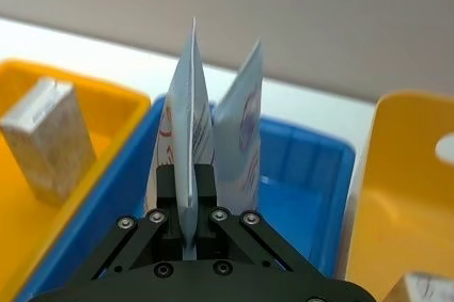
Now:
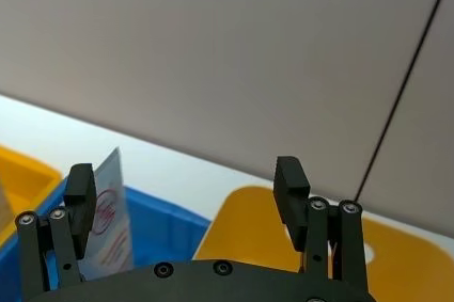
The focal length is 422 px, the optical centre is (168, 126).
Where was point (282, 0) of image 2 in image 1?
out of view
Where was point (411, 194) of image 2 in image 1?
out of view
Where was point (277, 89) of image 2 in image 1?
out of view
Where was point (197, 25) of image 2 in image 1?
out of view
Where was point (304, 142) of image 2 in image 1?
[426, 53]
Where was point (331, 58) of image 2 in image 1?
out of view
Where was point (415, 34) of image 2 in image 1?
out of view
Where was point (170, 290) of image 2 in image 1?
on the gripper
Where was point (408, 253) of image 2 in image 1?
out of view
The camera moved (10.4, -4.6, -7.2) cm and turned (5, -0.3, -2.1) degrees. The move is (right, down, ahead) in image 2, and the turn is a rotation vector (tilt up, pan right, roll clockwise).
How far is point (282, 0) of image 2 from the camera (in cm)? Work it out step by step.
Same point in image 1: out of view, so can't triangulate
Depth ≈ 39.9 cm
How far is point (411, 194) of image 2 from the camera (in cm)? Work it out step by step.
Same point in image 1: out of view, so can't triangulate
Depth ≈ 47.4 cm
